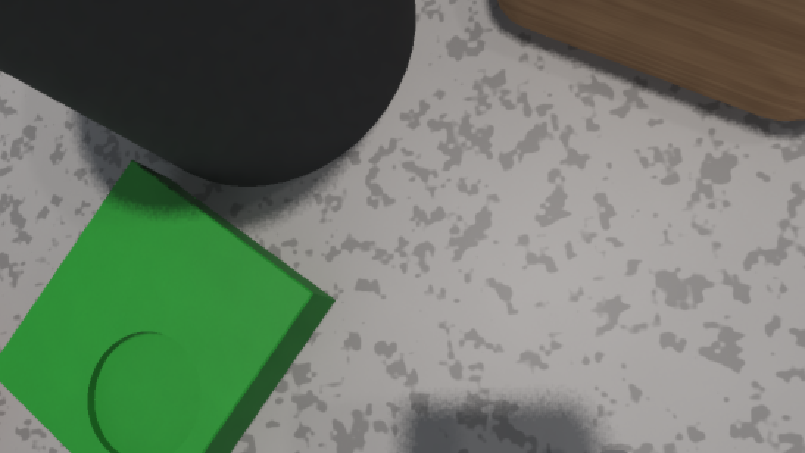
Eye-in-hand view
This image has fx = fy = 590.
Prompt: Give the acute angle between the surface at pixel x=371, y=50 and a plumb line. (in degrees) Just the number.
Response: 0

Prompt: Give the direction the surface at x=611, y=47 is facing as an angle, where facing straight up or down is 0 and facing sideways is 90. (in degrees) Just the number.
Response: 90

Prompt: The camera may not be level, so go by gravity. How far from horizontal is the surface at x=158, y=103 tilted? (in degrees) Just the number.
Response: 90

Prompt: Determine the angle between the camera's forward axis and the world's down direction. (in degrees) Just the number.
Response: 17

